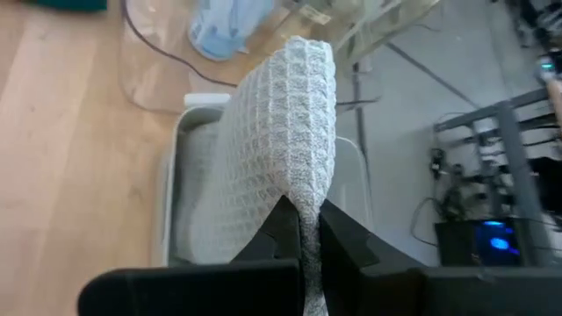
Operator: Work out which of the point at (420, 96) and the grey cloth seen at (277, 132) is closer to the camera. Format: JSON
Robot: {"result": "grey cloth seen at (277, 132)"}
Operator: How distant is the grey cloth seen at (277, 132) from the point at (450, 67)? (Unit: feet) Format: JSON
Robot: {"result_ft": 11.7}
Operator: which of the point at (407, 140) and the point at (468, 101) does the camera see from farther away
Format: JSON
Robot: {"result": "point at (468, 101)"}
